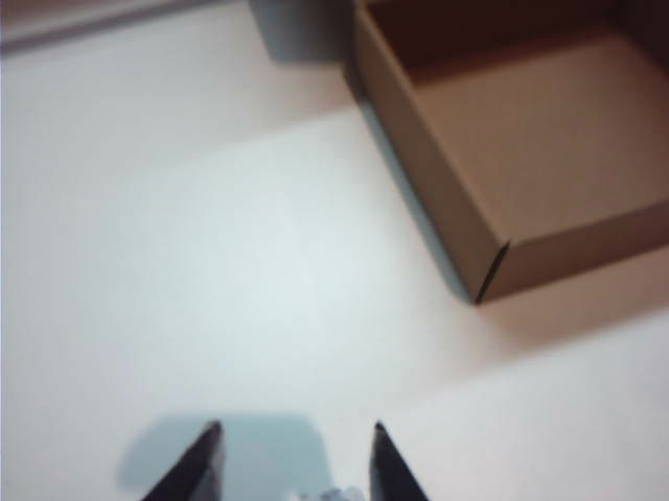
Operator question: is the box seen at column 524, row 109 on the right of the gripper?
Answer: Yes.
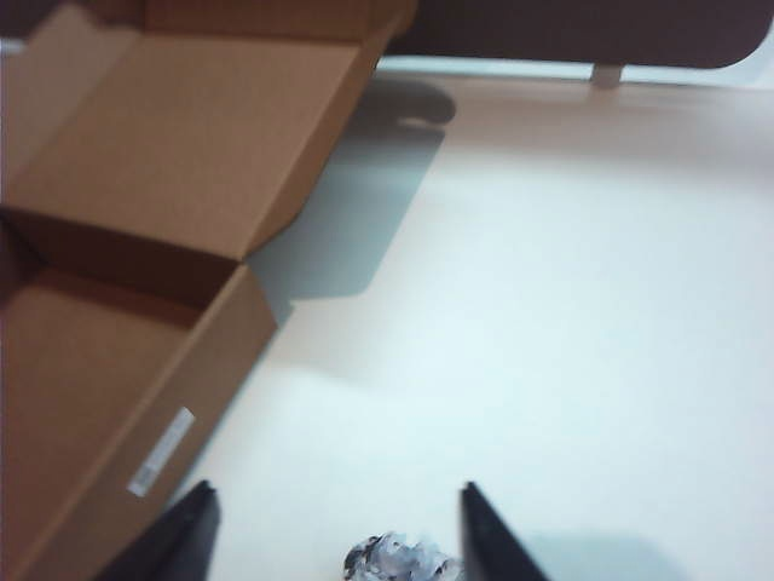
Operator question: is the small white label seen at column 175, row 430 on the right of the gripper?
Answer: No.
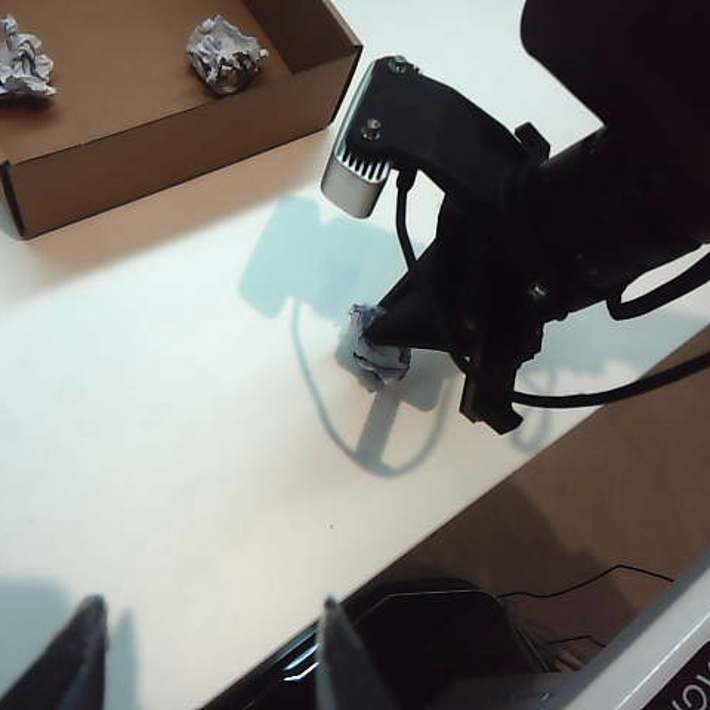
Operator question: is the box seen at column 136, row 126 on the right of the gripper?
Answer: No.
